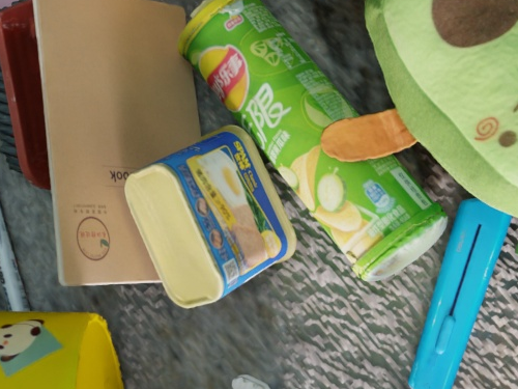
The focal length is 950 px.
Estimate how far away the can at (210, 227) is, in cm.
63.6
